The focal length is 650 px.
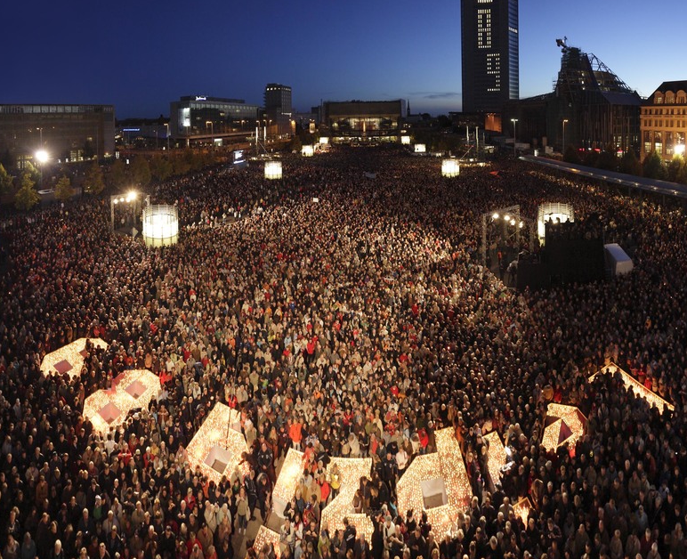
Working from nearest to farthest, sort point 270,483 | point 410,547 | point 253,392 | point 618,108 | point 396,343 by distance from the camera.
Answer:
point 410,547 < point 270,483 < point 253,392 < point 396,343 < point 618,108

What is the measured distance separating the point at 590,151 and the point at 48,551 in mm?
66209

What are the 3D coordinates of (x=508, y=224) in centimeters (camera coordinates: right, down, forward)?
(772, -256, 3018)

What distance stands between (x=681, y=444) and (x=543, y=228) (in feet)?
61.5

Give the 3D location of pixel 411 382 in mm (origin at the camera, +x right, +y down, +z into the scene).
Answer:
(1476, 2224, 14106)

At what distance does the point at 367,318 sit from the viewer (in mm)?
17748

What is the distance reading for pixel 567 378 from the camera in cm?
1348

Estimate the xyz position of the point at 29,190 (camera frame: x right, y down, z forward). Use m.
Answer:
(-19.46, -5.50, 40.88)

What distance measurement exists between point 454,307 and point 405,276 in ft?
10.4

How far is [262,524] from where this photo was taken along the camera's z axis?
9.90 m

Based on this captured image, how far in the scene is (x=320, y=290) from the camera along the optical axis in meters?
20.2

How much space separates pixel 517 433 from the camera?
1125cm

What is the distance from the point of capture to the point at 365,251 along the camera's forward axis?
2522cm

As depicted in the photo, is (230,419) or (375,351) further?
(375,351)

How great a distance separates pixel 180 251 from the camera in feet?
83.0

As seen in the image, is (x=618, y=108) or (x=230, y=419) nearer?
(x=230, y=419)

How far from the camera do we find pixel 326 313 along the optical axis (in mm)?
18233

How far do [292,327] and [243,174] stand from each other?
36838mm

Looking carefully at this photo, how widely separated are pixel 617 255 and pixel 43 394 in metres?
18.3

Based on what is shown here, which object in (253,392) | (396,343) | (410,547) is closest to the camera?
(410,547)

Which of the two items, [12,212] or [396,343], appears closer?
[396,343]

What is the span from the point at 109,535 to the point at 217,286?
1197 cm

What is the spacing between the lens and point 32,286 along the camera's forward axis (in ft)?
65.0
